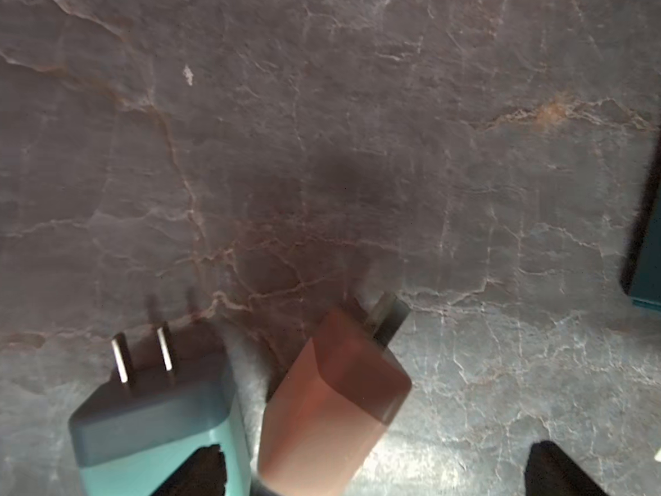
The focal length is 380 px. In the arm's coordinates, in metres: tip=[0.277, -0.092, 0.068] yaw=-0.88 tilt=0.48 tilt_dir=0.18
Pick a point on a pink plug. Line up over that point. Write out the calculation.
Pink plug: pixel (333, 409)
Where the gripper would land: (363, 432)
Error right in the image ≈ -0.008 m
Error up in the image ≈ 0.007 m
Image right, in the arm's axes = (cos(yaw), sin(yaw)) = (cos(-0.88), sin(-0.88)) = (0.637, -0.771)
Image up, in the arm's axes = (-sin(yaw), cos(yaw)) = (0.771, 0.637)
Move = error right * image right + error up * image up = -0.008 * (0.637, -0.771) + 0.007 * (0.771, 0.637) = (0.000, 0.011) m
New position = tip + move = (0.277, -0.092) + (0.000, 0.011) = (0.277, -0.081) m
Distance to move = sqrt(0.000^2 + 0.011^2) = 0.011 m
Lined up before the move (within 0.02 m)? 0.011 < 0.02, so yes
